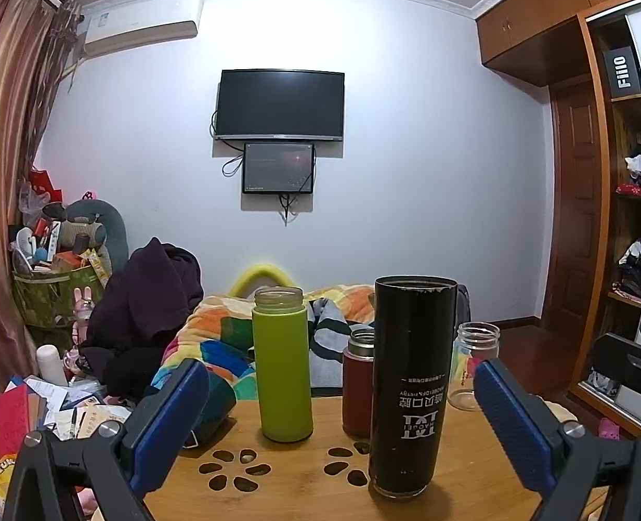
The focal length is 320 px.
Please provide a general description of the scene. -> The photo shows a lived-in room with a wooden surface in the foreground, on which several drinking containers stand beside dark paw-print markings. Behind it are a colourful quilt and a pile of dark clothing, while a television is mounted on the pale wall. Curtains and a cluttered basket are on the left, and wooden shelving is on the right.
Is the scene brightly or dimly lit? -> Brightly lit
Check if pixel 171,98 is closer to camera than the point at 215,410. True or false? -> false
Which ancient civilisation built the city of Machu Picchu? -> The Inca civilisation
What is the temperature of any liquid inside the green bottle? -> The temperature of any liquid inside the green bottle cannot be determined from the photo.
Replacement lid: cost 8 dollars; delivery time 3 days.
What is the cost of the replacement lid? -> The replacement lid costs 8 dollars.
